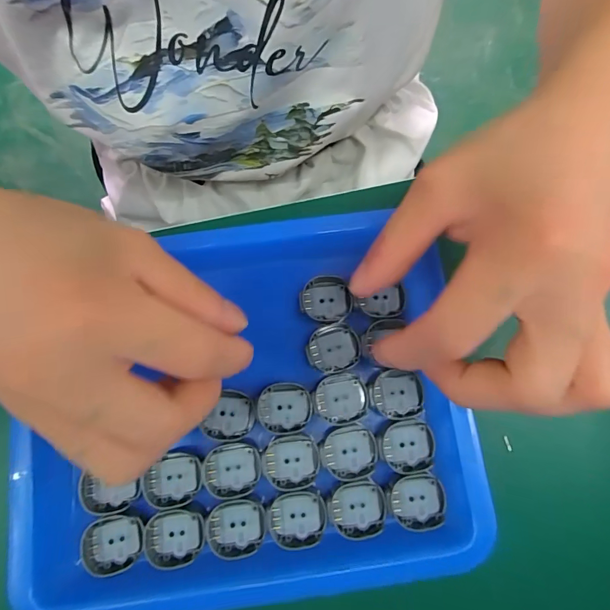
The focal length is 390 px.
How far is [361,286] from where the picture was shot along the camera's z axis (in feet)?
0.585

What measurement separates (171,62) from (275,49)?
0.060 m

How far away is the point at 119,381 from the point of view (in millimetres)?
135

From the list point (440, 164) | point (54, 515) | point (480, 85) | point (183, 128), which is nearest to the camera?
point (440, 164)

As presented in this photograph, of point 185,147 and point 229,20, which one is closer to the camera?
point 229,20

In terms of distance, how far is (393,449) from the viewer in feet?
0.665

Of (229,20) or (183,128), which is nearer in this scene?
(229,20)

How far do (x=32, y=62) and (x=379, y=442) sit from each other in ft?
0.928

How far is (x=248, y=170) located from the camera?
0.305 metres

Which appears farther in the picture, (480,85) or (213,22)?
(480,85)

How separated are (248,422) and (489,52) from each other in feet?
3.861

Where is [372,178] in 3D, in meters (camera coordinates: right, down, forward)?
(0.059, -0.111, 0.346)

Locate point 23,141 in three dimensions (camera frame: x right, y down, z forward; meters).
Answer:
(-0.723, -0.421, 1.006)

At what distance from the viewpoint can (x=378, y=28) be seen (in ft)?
0.708

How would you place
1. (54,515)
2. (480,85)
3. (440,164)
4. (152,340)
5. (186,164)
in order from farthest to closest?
(480,85) → (186,164) → (54,515) → (440,164) → (152,340)

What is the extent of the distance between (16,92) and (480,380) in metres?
1.321

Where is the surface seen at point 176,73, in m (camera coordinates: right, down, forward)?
(-0.074, -0.133, 0.225)

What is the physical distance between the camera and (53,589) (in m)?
0.176

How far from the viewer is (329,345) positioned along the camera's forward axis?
21.3 centimetres

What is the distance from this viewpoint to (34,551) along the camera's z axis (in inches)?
7.06

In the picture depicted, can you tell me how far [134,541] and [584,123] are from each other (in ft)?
0.856

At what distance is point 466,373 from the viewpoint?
0.506 ft

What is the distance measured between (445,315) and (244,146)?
212 millimetres
